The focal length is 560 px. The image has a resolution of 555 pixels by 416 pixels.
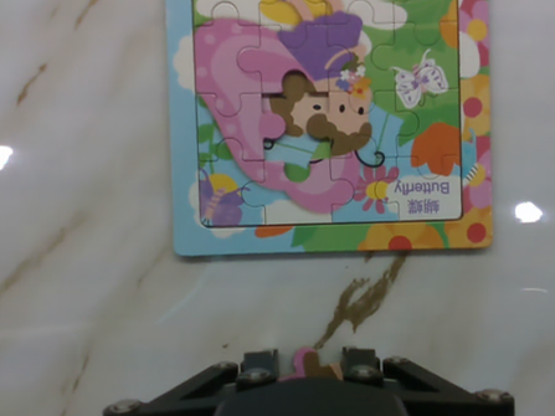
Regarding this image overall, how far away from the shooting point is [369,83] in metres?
0.257

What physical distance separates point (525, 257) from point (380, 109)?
0.322 ft

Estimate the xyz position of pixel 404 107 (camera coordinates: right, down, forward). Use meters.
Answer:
(0.059, -0.047, 0.256)

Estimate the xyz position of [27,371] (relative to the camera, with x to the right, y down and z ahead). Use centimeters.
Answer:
(-11.4, 7.5, 26.9)

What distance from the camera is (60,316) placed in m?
0.268

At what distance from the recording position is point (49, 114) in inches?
10.55

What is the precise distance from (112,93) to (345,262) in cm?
13.4

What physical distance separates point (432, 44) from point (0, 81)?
0.200 m

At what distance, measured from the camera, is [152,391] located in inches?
10.50

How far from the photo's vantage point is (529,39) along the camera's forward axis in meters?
0.257

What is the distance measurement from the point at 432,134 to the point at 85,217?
166 mm

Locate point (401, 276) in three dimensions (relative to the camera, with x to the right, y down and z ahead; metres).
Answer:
(0.059, 0.032, 0.261)

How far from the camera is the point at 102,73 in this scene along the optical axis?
267mm

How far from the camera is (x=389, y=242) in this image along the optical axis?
0.257 metres

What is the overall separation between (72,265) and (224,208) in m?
0.075

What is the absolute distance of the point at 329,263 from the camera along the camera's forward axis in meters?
0.263

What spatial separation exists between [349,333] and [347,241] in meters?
0.044

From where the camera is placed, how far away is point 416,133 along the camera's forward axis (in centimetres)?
25.6
